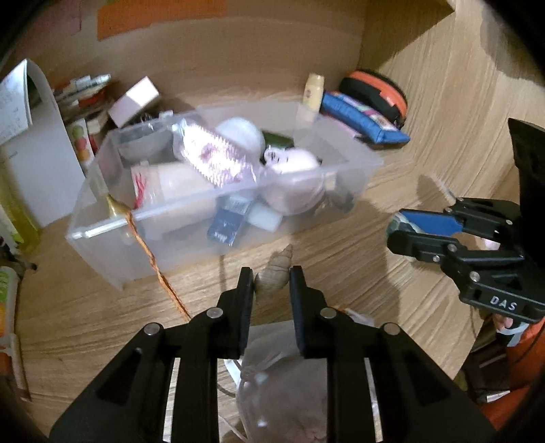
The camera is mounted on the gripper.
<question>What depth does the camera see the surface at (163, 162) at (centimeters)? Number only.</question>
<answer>22.4</answer>
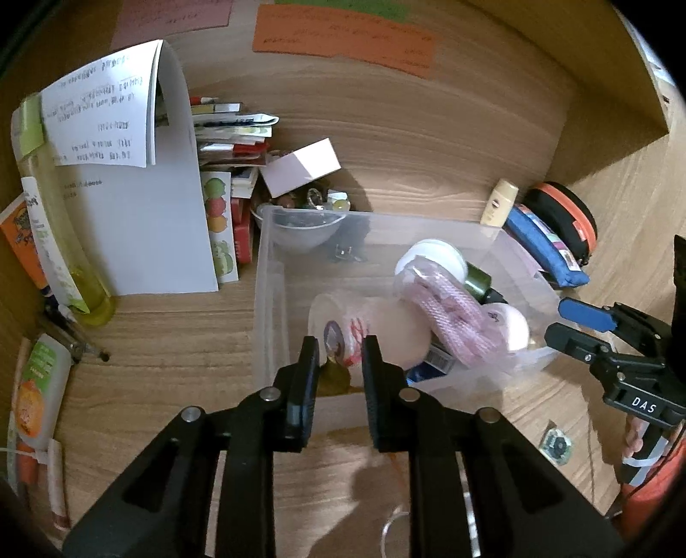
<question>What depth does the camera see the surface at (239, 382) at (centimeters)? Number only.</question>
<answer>16.8</answer>
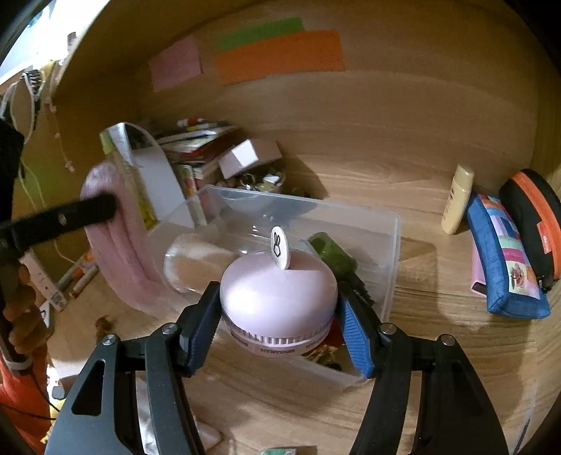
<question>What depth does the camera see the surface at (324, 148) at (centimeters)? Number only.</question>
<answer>29.6</answer>
